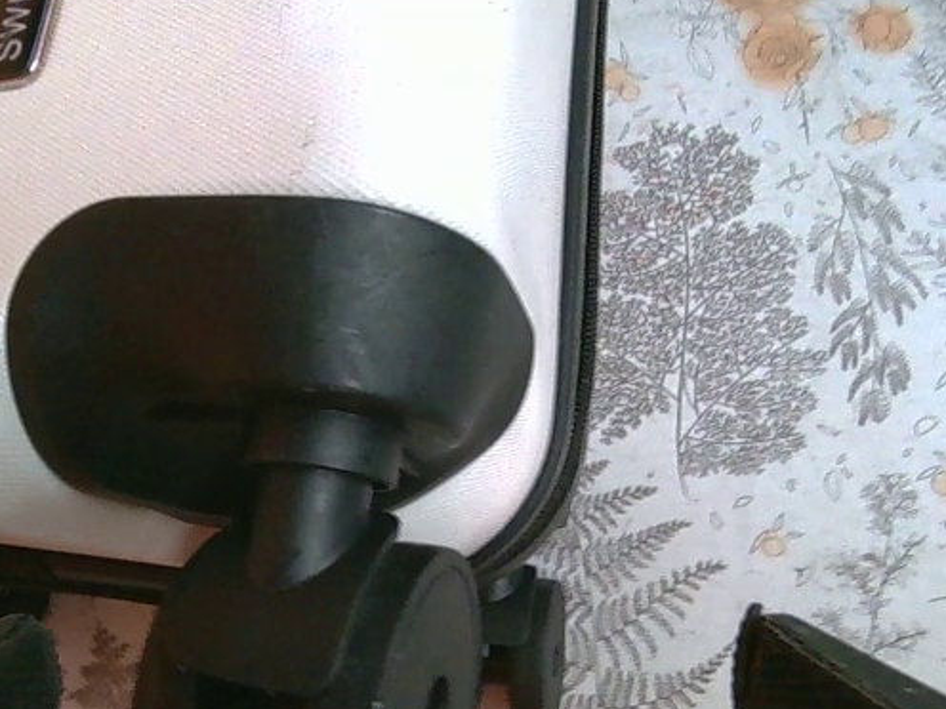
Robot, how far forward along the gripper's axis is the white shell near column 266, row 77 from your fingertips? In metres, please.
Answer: 0.053
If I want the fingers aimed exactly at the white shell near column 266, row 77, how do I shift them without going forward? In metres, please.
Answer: left 0.020 / up 0.066
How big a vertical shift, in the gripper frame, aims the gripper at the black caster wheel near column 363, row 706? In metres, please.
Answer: down 0.005
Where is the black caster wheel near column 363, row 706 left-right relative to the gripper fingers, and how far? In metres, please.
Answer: left 0.004
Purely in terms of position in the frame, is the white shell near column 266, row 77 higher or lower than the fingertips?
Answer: higher
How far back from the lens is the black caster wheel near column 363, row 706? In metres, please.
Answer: 0.095
